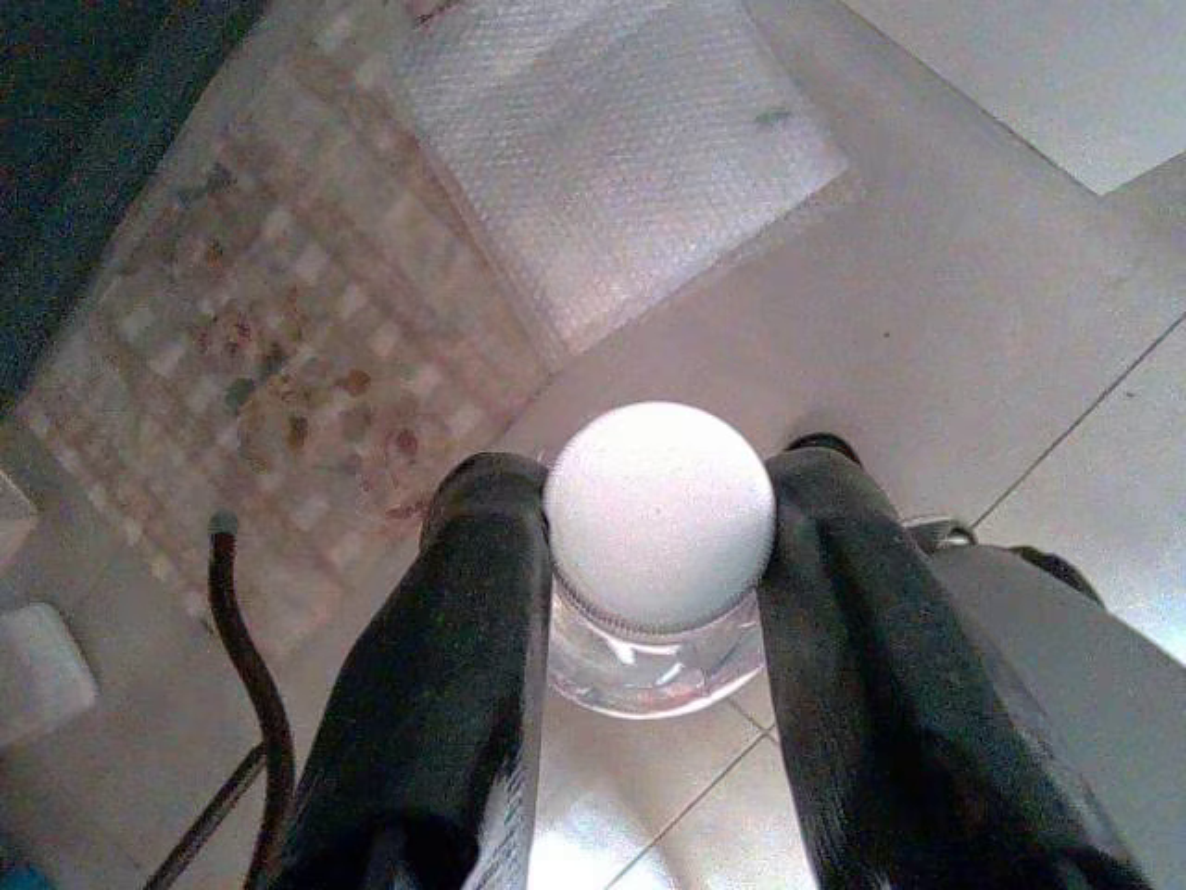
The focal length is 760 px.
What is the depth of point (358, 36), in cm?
65.9
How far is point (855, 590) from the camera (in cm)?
6.7
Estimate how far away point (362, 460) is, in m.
0.707
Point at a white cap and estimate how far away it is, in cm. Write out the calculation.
Position in the image: (656, 492)
Endpoints: (659, 403), (659, 633)
Size in pixels = 633 − 403 = 230 px
True size ≈ 2.7 cm
Distance from the camera = focal length × true size / size in pixels = 760 × 2.7 / 230 = 8.9 cm
